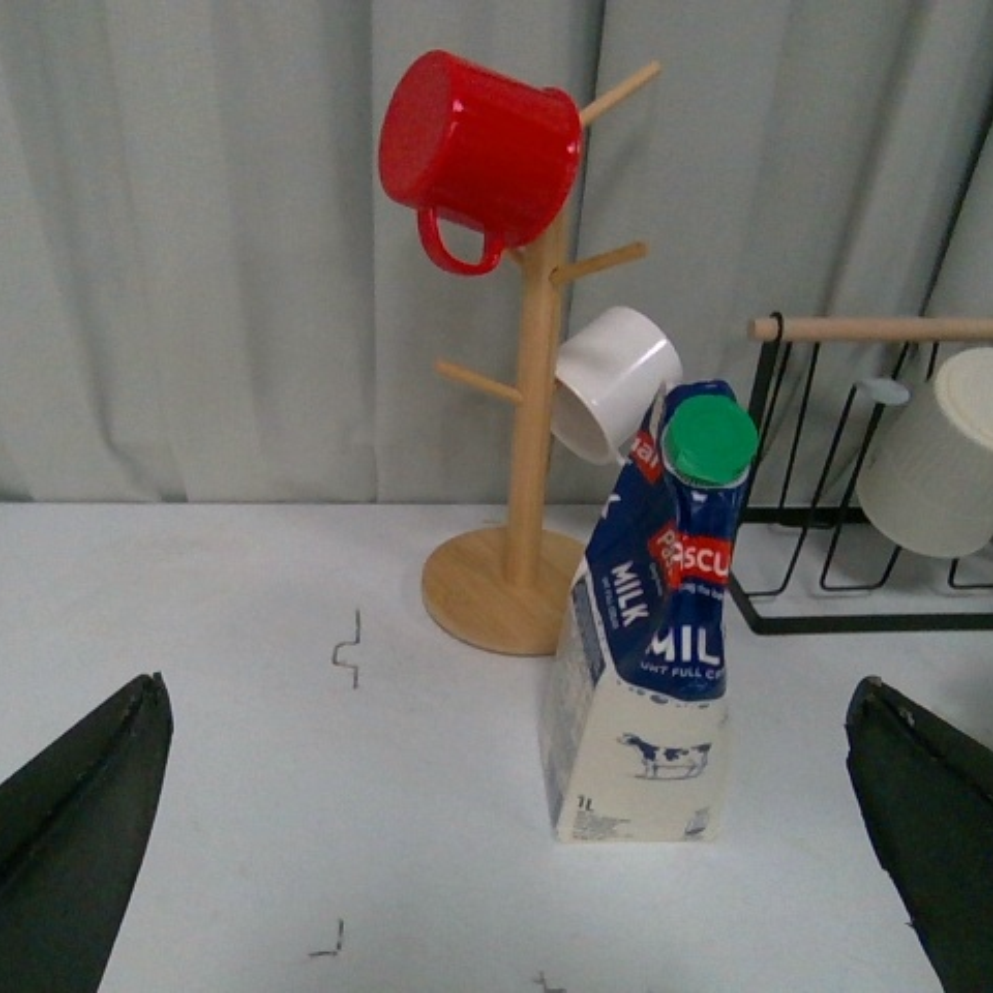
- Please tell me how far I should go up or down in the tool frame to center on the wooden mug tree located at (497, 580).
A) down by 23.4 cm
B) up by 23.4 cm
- A)
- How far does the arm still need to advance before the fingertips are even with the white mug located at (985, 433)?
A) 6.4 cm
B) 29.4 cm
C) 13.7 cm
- B)
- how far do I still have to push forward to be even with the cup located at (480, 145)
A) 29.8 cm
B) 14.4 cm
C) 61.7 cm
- A)
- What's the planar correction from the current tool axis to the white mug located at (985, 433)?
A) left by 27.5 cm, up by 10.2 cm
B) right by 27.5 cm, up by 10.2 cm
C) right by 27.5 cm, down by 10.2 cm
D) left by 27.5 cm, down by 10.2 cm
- C)
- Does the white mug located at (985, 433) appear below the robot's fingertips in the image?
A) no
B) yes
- A)
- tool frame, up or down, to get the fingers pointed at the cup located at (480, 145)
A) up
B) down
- A)
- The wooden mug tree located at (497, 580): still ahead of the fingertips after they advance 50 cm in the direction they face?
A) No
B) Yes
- A)
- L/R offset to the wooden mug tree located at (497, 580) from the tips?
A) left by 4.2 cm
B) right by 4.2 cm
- B)
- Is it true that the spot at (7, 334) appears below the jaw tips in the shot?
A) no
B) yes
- A)
